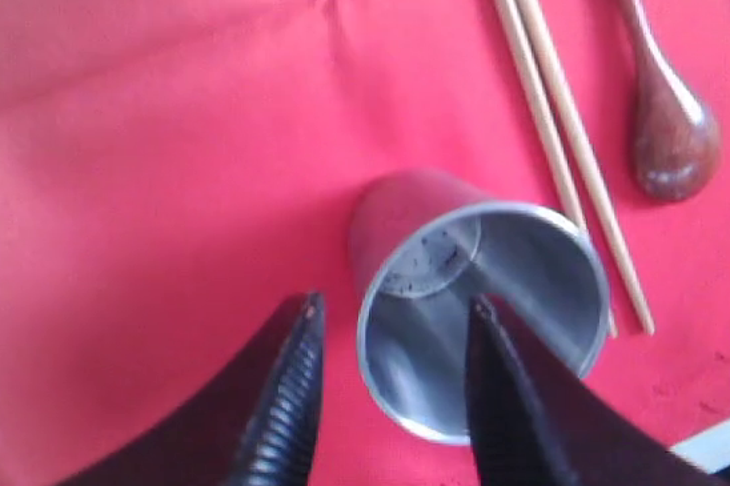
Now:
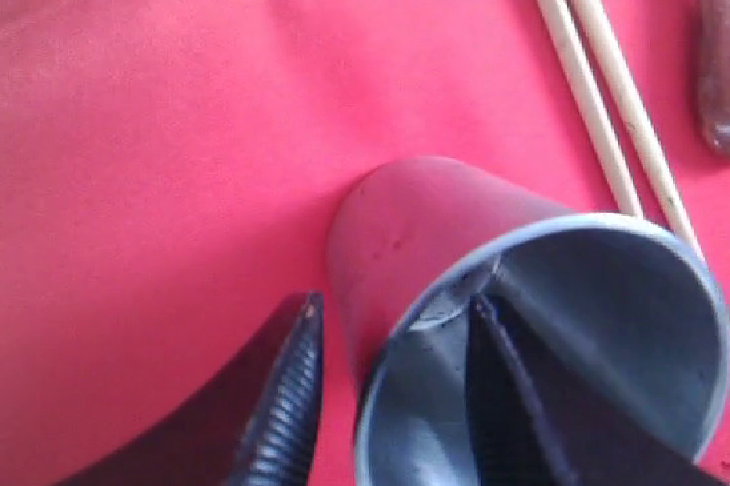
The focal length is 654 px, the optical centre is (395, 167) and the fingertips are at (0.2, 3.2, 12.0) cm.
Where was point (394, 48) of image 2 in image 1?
[414, 93]
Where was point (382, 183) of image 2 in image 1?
[393, 181]
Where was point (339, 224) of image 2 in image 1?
[359, 210]
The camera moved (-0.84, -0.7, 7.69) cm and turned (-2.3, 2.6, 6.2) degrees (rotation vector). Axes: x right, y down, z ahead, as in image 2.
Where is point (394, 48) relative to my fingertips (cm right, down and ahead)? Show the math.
Match in image 1: (414, 93)
Lens distortion: small, but the point shifts too little to triangulate reliably
Depth by eye ~ 17.8 cm
Right of the camera = (x - centre x) * depth / focal length = (394 - 395) * 17.8 / 654 = 0.0 cm
Down from the camera = (y - centre y) * depth / focal length = (48 - 167) * 17.8 / 654 = -3.2 cm
Offset = (right, down, depth) - fingertips = (0.0, -3.2, 17.8) - (0.2, 3.2, 12.0) = (-0.2, -6.4, 5.8) cm
Between the fingers? no
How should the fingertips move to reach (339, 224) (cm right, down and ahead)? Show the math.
Match in image 1: (359, 210)
Lens distortion: small
Without the rotation = (359, 210) rotated by (2.3, -2.6, -6.2) degrees = (333, 189)
Disparity in y = 189 - 224 = -35 px
Pixels from centre = 189 - 167 = 22 px
Depth = (focal length * move down - pixels from centre * move ahead) / disparity = (654 * (-0.7) - 22 * 7.69) / (-35) = (-457.8 - 169.18) / (-35) = -626.98 / (-35) = 17.9 cm
Right of the camera = (x - centre x) * depth / focal length = (339 - 395) * 17.9 / 654 = -1.5 cm
Down from the camera = (y - centre y) * depth / focal length = (224 - 167) * 17.9 / 654 = 1.6 cm
Offset = (right, down, depth) - fingertips = (-1.5, 1.6, 17.9) - (0.2, 3.2, 12.0) = (-1.7, -1.6, 5.9) cm
Between the fingers? no
